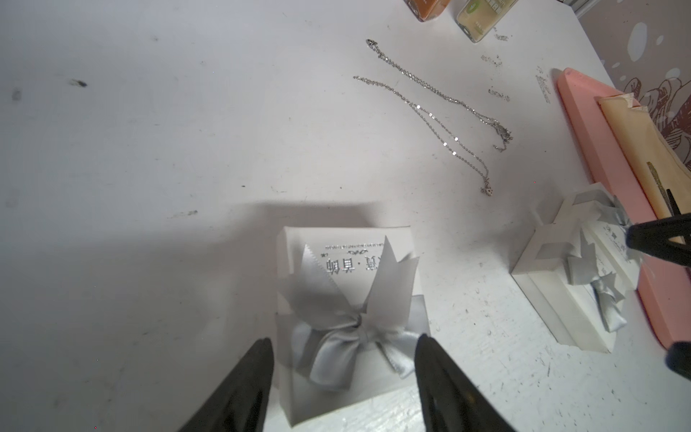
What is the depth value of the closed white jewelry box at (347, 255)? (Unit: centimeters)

12.1

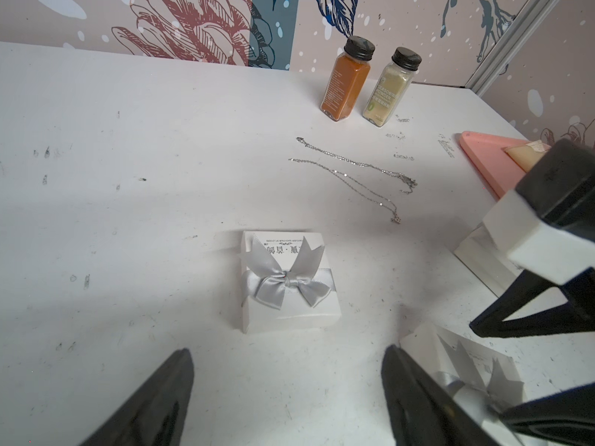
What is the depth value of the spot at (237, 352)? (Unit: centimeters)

19.7

